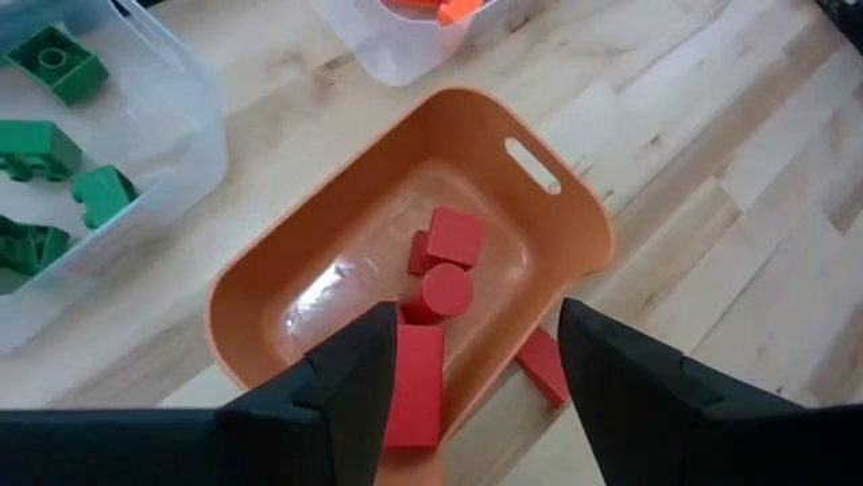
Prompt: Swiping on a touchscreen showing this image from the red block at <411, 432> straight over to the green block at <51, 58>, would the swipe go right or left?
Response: Left.

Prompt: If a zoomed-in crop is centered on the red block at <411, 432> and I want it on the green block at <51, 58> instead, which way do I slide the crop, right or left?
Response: Left.

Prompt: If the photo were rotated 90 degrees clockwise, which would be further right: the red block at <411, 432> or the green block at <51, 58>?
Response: The green block.

